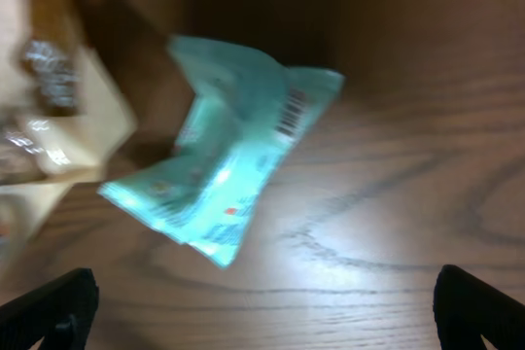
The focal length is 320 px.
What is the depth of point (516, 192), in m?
0.177
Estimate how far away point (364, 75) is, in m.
0.171
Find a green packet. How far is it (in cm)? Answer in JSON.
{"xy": [263, 100], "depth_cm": 14.1}
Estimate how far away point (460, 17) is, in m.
0.159
